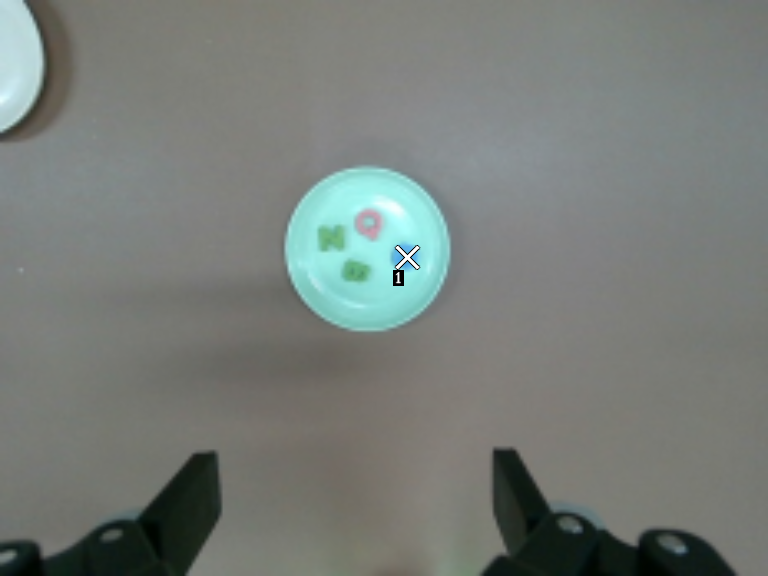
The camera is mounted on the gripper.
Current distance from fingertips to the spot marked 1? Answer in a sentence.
That's about 16.9 inches.

